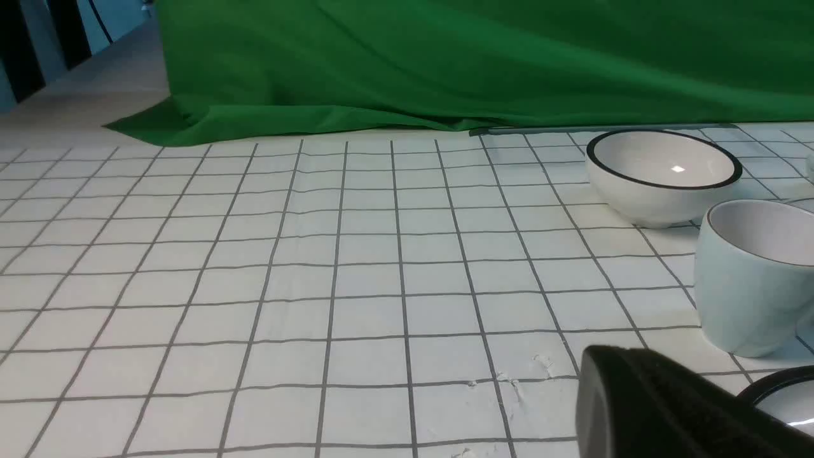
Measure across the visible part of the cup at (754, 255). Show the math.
True size: about 9.1 cm
Opposite edges: (754, 200), (754, 357)
Apparent size = 357 - 200 = 157 px
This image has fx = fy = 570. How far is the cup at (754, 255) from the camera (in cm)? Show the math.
Distance from the camera = focal length * true size / apparent size = 570 * 9.1 / 157 = 33.0 cm
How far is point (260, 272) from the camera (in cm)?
41.2
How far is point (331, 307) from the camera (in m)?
0.376
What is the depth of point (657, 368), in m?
0.103
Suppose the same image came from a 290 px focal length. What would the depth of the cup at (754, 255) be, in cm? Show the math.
Distance from the camera = focal length * true size / apparent size = 290 * 9.1 / 157 = 16.8 cm
